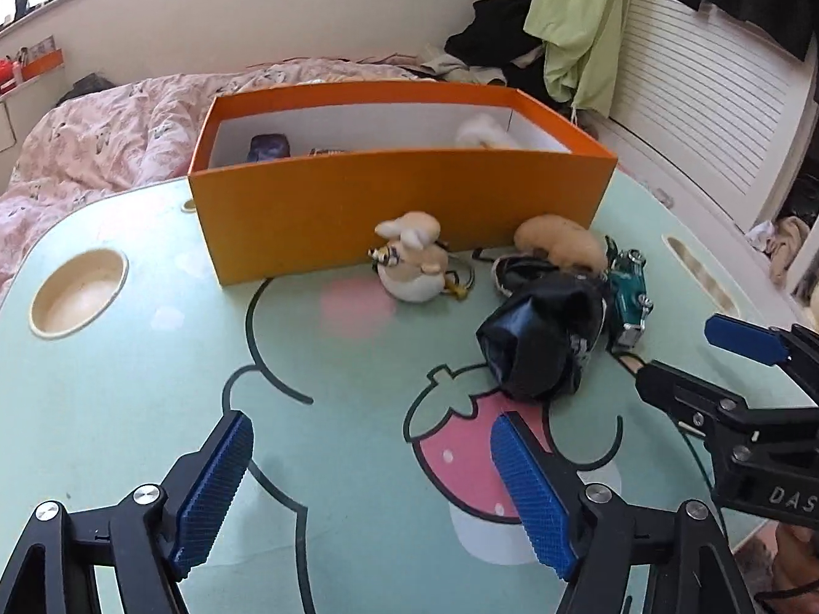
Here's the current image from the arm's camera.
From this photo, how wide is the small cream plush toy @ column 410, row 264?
Approx. 1.2 inches.
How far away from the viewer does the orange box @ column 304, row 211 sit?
Approx. 6.5 inches.
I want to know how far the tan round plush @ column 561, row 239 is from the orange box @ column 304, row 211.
Approx. 5.1 inches.
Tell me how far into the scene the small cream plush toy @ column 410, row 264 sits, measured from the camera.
Approx. 6.5 inches.
